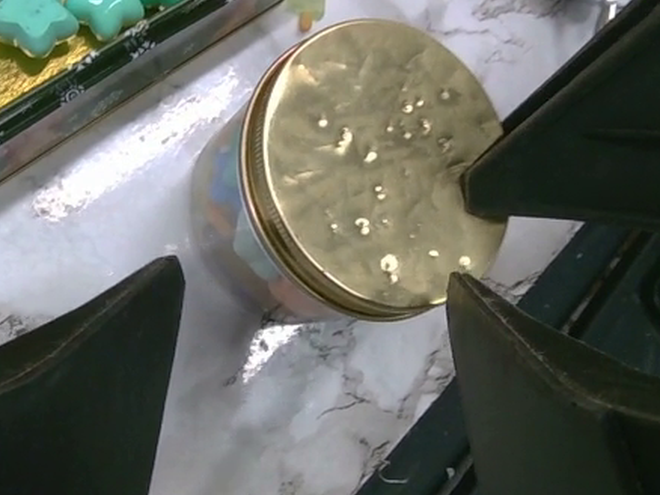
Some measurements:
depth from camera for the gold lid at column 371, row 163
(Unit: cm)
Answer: 15.6
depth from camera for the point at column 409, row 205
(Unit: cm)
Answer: 15.8
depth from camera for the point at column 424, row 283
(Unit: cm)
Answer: 15.6
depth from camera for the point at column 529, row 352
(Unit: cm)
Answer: 9.2
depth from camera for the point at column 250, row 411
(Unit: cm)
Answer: 19.9
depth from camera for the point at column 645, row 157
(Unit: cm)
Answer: 14.4
